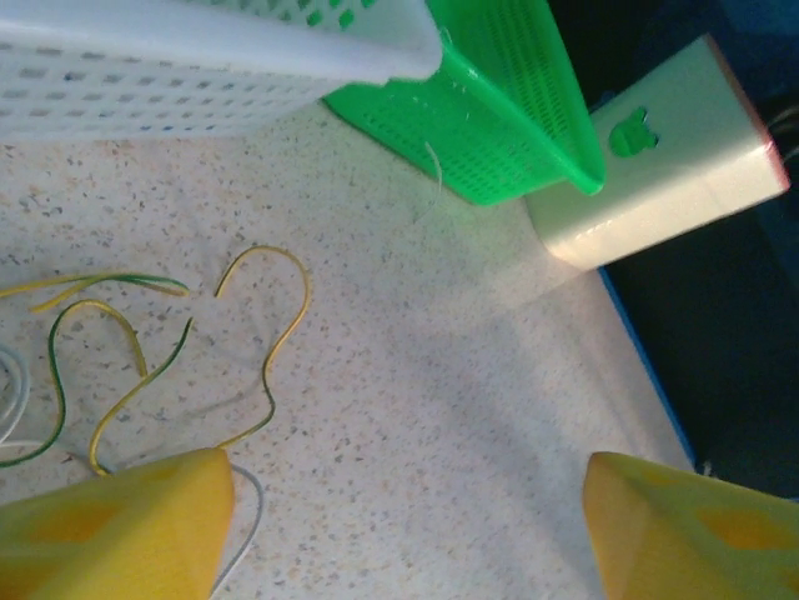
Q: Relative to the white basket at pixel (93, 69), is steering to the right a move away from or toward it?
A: away from
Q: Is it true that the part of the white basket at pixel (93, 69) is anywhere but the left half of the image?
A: no
